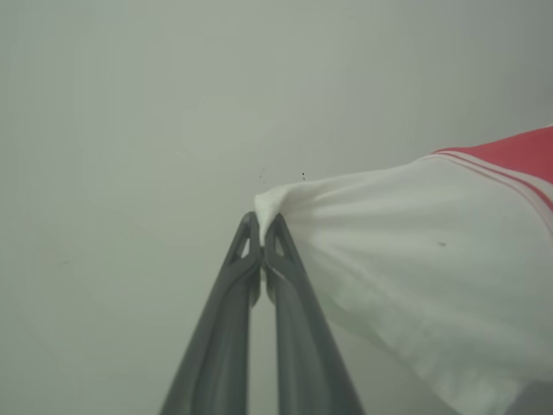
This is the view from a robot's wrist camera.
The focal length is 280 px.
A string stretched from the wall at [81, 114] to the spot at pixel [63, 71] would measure 85 millimeters.
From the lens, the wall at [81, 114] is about 495 millimeters away.
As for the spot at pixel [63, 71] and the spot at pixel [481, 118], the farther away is the spot at pixel [481, 118].
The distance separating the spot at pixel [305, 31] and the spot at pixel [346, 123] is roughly 195 millimeters.
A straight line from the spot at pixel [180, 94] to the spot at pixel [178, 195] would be 190 millimeters long.
